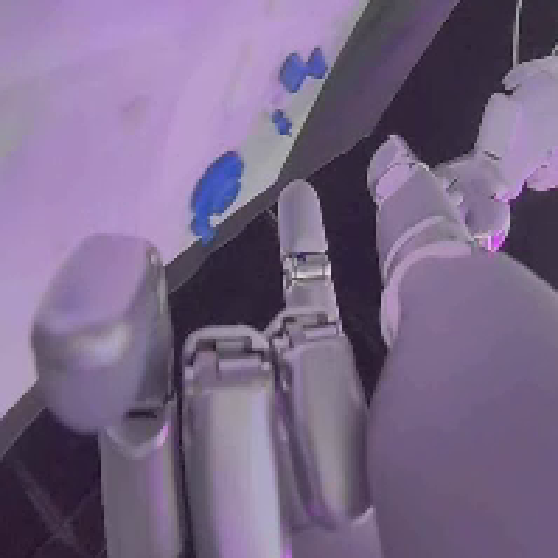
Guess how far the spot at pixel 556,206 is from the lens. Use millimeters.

835 millimeters.

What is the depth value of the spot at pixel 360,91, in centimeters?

53.8 centimeters.

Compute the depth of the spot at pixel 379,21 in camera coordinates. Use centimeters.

39.4 centimeters.

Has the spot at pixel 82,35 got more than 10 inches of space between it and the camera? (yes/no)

No.

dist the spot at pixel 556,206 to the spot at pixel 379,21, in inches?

31.0 inches.

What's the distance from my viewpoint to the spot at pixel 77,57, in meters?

0.151 meters.

